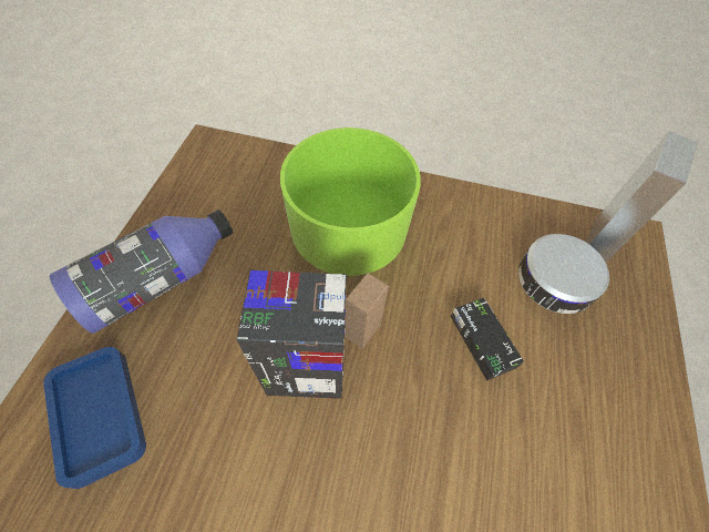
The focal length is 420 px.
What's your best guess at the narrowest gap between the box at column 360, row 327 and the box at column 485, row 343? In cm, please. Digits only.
7
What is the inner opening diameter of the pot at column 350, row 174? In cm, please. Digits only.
13
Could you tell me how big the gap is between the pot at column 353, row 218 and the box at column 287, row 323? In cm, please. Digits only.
8
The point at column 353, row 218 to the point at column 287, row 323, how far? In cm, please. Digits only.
24
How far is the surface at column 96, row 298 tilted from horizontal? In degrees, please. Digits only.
50
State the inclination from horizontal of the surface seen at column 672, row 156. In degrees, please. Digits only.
0
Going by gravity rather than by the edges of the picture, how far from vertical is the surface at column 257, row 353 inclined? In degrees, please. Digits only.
0
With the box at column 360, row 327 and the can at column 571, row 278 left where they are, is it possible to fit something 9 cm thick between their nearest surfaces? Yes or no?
Yes
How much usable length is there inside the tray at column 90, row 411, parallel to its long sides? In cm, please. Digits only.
10
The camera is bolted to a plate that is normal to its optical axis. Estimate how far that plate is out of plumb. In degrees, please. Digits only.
58
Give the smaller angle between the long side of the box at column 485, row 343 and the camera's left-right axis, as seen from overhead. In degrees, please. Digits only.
68
